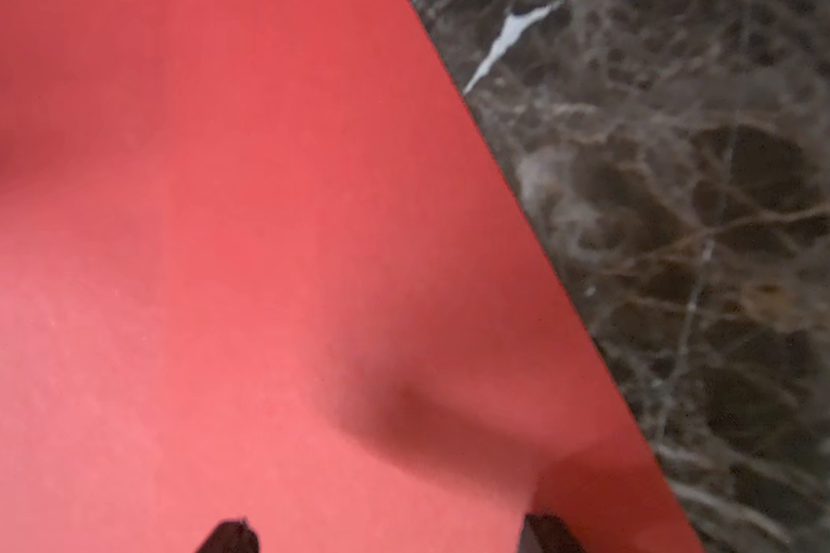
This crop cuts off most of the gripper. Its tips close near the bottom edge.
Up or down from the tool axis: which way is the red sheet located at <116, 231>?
up
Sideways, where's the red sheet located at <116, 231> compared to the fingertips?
left by 67 millimeters
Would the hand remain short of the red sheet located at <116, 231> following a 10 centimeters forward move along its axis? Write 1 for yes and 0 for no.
0
